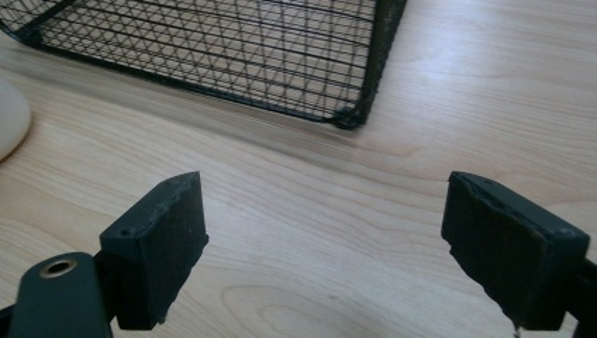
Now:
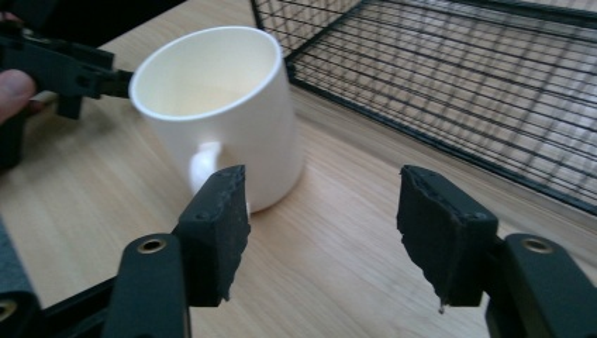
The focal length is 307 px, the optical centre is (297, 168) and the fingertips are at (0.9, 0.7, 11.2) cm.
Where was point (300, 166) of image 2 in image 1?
[28, 122]
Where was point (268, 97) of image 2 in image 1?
out of view
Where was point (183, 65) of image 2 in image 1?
out of view
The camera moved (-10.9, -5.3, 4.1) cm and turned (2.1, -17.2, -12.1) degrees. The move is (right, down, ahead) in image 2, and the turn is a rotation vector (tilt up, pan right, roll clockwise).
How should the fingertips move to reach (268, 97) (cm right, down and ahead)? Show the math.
Same point in image 1: out of view, so can't triangulate
Estimated depth ≈ 14.7 cm
Right of the camera = (x - centre x) × depth / focal length = (268 - 297) × 14.7 / 307 = -1.4 cm
Down from the camera = (y - centre y) × depth / focal length = (97 - 168) × 14.7 / 307 = -3.4 cm
From the fingertips = (right, down, depth) - fingertips = (-1.4, -3.4, 14.7) - (0.9, 0.7, 11.2) = (-2.3, -4.1, 3.5) cm
Between the fingers? no
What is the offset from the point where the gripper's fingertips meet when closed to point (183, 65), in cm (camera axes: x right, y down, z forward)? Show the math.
Same point in image 1: out of view, so can't triangulate
Estimated depth ≈ 18.4 cm
Right of the camera = (x - centre x) × depth / focal length = (183 - 297) × 18.4 / 307 = -6.8 cm
Down from the camera = (y - centre y) × depth / focal length = (65 - 168) × 18.4 / 307 = -6.2 cm
From the fingertips = (right, down, depth) - fingertips = (-6.8, -6.2, 18.4) - (0.9, 0.7, 11.2) = (-7.7, -6.9, 7.2) cm
Between the fingers? no
